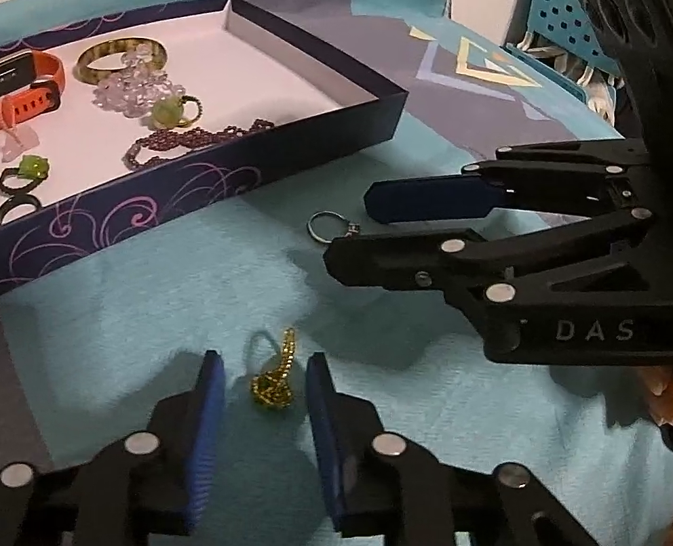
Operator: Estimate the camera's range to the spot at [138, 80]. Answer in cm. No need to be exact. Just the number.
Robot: 20
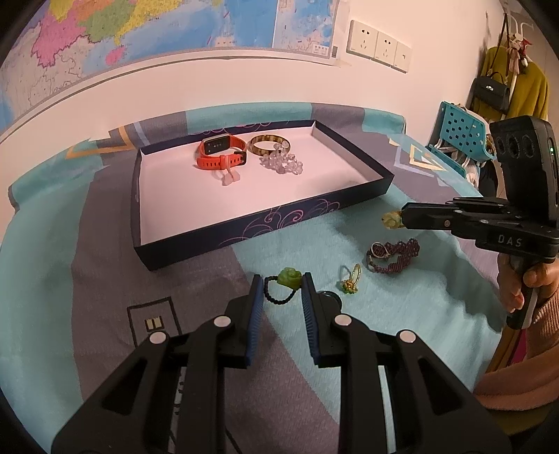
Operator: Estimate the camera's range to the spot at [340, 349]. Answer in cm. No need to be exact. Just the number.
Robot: 7
